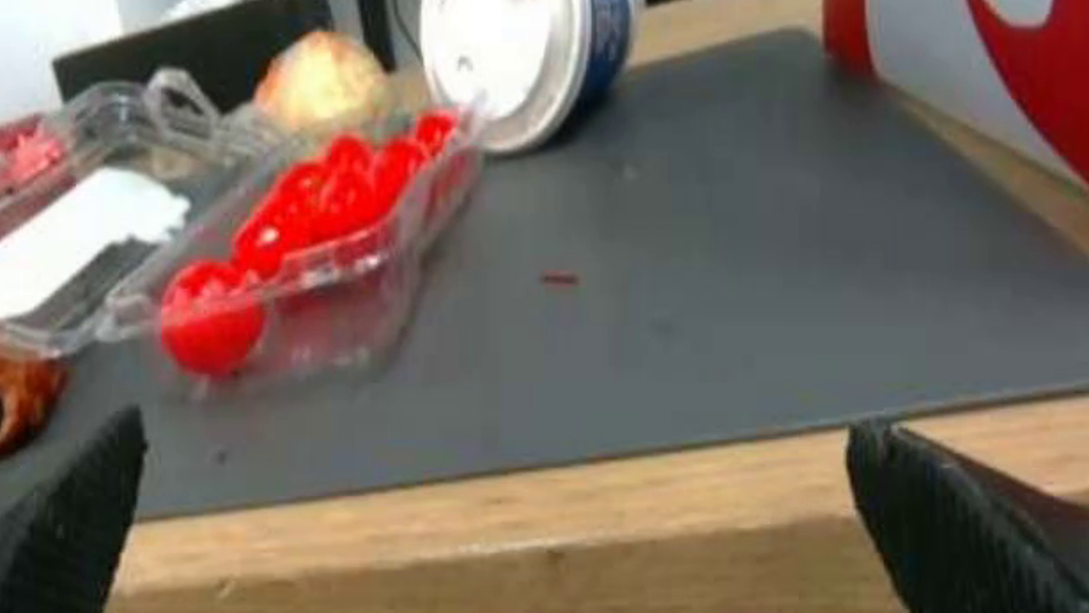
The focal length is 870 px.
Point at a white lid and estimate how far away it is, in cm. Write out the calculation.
Position in the image: (507, 27)
Edges: (419, 30), (587, 14)
Span in the image = sqrt((587 - 419)^2 + (30 - 14)^2) = 169 px
True span ≈ 8.4 cm
Depth = focal length * true span / span in the image = 870 * 8.4 / 169 = 43.2 cm
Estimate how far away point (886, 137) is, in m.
0.321
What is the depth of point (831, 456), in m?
0.181
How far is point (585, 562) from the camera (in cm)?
18.2
